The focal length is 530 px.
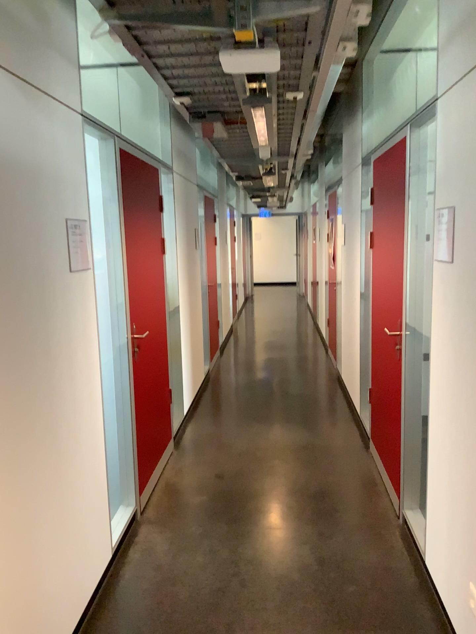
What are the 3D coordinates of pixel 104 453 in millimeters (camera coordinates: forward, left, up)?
(2637, 662, -715)

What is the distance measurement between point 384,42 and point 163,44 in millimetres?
2629

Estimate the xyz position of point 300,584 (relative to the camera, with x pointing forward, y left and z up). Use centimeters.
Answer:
(246, -29, -128)

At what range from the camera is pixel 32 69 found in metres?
1.82

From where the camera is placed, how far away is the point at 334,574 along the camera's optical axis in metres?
2.52

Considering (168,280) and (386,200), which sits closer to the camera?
(386,200)

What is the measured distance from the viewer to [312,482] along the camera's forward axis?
136 inches

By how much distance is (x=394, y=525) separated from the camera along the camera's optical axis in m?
2.94

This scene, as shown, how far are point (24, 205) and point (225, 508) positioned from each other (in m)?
2.18

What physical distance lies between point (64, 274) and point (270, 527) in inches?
71.7

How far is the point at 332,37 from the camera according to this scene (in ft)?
6.29

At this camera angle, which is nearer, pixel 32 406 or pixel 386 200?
pixel 32 406

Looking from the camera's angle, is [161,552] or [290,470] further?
[290,470]

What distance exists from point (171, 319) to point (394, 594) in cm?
242

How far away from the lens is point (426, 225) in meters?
2.39

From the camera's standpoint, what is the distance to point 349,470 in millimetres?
3604

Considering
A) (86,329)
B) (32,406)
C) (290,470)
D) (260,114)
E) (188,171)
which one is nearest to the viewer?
(32,406)

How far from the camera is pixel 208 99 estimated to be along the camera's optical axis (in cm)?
265

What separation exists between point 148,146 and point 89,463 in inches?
91.2

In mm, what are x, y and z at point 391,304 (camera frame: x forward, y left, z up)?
(3094, -905, 32)

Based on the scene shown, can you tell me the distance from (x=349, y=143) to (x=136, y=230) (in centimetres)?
227

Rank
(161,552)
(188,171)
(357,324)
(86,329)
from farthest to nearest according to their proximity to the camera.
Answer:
1. (188,171)
2. (357,324)
3. (161,552)
4. (86,329)

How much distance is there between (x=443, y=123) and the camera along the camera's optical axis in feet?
6.71
